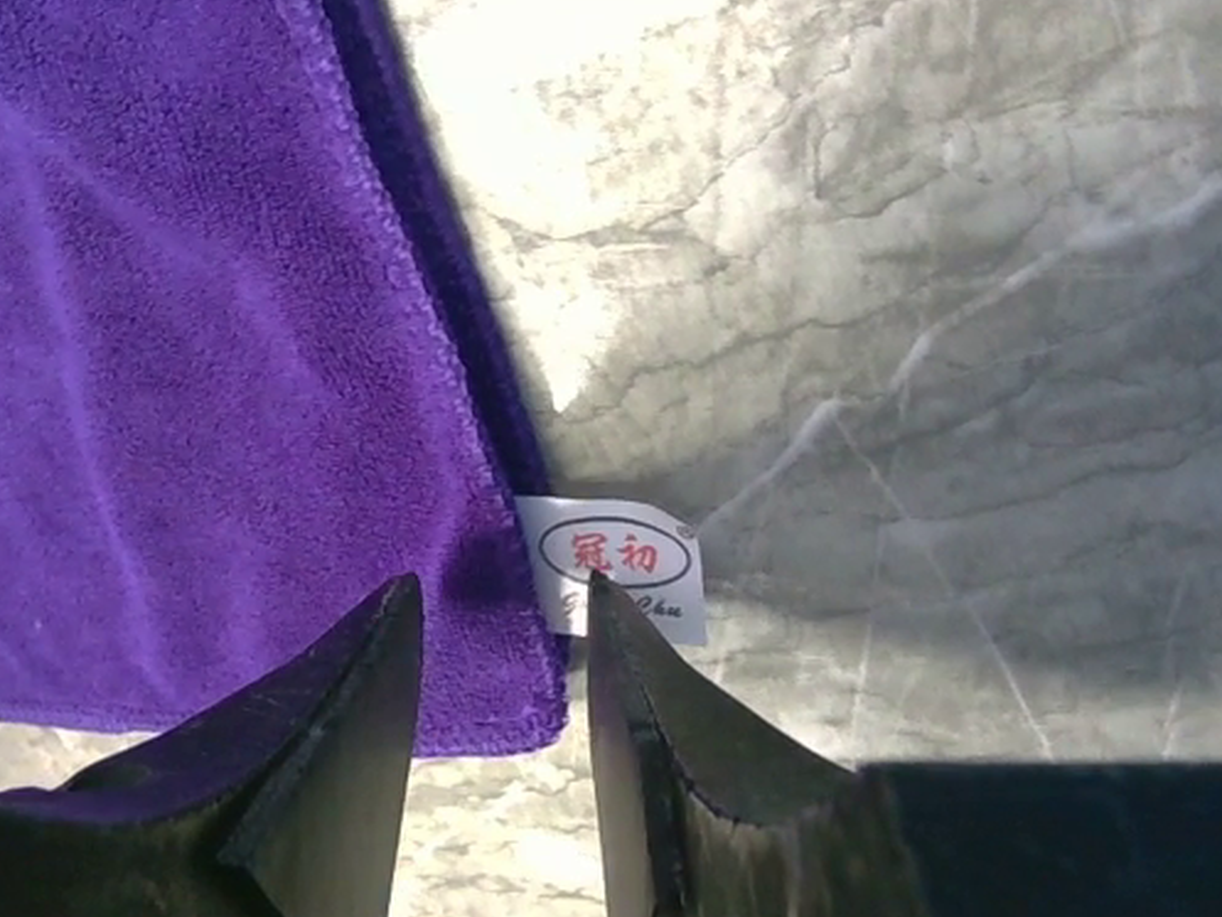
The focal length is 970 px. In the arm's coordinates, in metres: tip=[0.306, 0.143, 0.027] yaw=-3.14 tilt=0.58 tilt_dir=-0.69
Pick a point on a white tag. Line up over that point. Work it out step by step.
White tag: pixel (640, 547)
Where the gripper would land: (527, 573)
Offset right in the picture: about 0.016 m
Offset up in the picture: about 0.005 m
Picture right, in the arm's axes = (cos(yaw), sin(yaw)) = (cos(-3.14), sin(-3.14)) = (-1.000, -0.002)
Picture up, in the arm's axes = (-sin(yaw), cos(yaw)) = (0.002, -1.000)
Move = offset right * picture right + offset up * picture up = 0.016 * (-1.000, -0.002) + 0.005 * (0.002, -1.000) = (-0.016, -0.005) m
Goal = tip + move = (0.306, 0.143) + (-0.016, -0.005) = (0.290, 0.138) m
Length of the move = sqrt((-0.016)^2 + (-0.005)^2) = 0.017 m
Lined up before the move (within 0.02 m)? 0.017 < 0.02, so yes
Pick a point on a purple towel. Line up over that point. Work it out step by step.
Purple towel: pixel (119, 369)
Where the gripper would land: (527, 573)
Offset right in the picture: about -0.082 m
Offset up in the picture: about 0.021 m
Picture right, in the arm's axes = (cos(yaw), sin(yaw)) = (cos(-3.14), sin(-3.14)) = (-1.000, -0.002)
Picture up, in the arm's axes = (-sin(yaw), cos(yaw)) = (0.002, -1.000)
Move = offset right * picture right + offset up * picture up = -0.082 * (-1.000, -0.002) + 0.021 * (0.002, -1.000) = (0.082, -0.021) m
Goal = tip + move = (0.306, 0.143) + (0.082, -0.021) = (0.388, 0.122) m
Length of the move = sqrt(0.082^2 + (-0.021)^2) = 0.085 m
Lined up before the move (within 0.02 m)? 0.085 >= 0.02, so no
